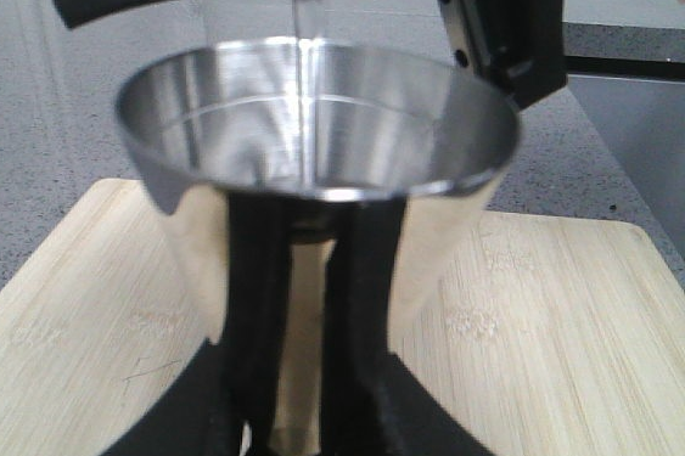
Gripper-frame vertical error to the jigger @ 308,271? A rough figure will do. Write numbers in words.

Forty-two millimetres up

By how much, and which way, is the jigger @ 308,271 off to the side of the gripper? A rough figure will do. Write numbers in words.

One millimetre to the right

